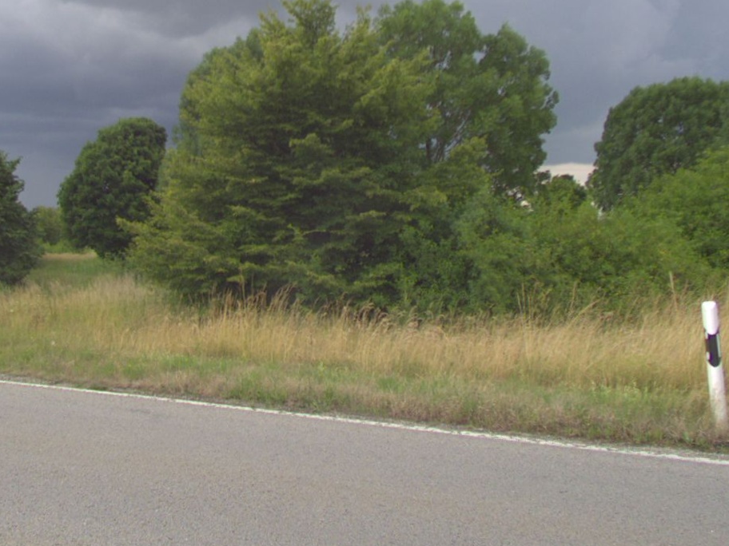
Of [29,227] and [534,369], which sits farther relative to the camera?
[29,227]

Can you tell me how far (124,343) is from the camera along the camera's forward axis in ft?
36.9

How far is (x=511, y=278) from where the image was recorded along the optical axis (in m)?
14.2

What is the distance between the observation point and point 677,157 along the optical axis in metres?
39.2

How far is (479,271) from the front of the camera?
14.3 metres

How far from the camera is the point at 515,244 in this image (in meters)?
14.1

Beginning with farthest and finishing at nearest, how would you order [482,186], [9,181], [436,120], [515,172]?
[9,181] > [515,172] > [436,120] > [482,186]

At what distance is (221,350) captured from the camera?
10.3 meters

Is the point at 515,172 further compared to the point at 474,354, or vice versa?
the point at 515,172

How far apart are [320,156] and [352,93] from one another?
133cm

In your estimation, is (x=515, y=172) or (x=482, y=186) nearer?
(x=482, y=186)

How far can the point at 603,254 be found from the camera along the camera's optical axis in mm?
16818

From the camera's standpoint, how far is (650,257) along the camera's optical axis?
15567 millimetres

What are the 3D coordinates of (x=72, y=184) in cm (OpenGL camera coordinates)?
(-1880, 550, -4909)

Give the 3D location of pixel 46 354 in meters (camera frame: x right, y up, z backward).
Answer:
(-4.46, -1.13, -10.74)

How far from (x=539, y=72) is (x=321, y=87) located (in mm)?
9968

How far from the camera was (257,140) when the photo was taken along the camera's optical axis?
16008 millimetres

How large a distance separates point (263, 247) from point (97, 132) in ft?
133

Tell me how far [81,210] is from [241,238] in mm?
37311

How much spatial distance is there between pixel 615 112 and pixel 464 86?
2394 centimetres

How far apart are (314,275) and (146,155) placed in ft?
131

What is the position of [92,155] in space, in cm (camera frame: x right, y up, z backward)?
(-1759, 742, -4944)

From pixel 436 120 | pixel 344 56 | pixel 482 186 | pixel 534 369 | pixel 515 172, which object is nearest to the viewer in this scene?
pixel 534 369
